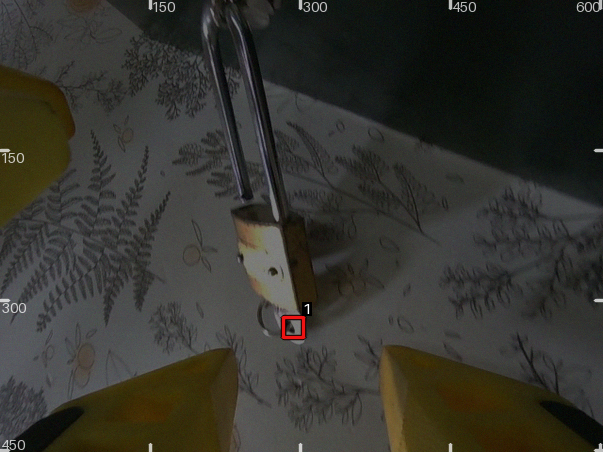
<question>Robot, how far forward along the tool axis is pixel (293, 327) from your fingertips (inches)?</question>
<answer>0.9</answer>
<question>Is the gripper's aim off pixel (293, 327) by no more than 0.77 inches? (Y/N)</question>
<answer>Y</answer>
